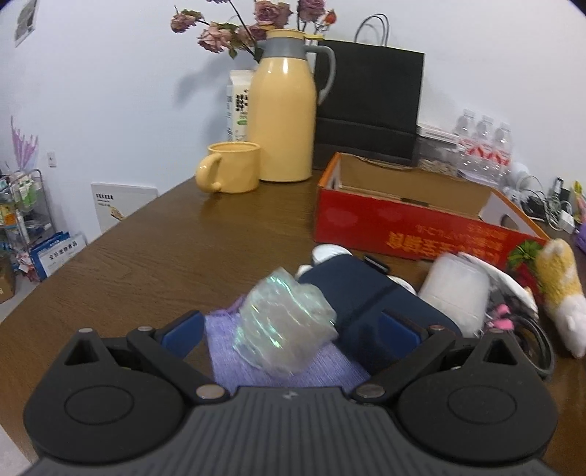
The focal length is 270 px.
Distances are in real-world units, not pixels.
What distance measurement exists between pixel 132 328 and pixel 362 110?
0.61 metres

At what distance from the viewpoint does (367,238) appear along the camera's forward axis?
12.25 inches

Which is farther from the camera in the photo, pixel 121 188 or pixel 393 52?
pixel 121 188

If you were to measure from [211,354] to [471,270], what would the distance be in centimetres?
24.1

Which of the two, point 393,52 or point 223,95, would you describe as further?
point 223,95

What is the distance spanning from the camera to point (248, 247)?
1.050ft

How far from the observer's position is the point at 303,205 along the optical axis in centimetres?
43.9

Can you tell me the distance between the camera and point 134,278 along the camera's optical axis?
0.25m

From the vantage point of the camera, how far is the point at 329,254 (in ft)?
0.93

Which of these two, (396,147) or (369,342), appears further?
(396,147)

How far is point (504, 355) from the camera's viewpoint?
0.224ft

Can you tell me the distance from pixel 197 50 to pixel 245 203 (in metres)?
0.62

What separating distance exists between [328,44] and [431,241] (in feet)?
1.71

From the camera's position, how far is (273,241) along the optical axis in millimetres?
335

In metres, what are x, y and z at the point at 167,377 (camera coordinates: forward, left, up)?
(0.063, 0.034, -0.036)

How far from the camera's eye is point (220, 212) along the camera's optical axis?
0.40 m

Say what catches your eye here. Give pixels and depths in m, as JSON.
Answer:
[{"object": "lilac knitted pouch", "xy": [232, 354], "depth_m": 0.177}, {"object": "navy zip case", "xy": [369, 304], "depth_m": 0.191}]

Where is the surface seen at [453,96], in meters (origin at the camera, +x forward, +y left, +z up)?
(0.568, -0.442, 0.403)
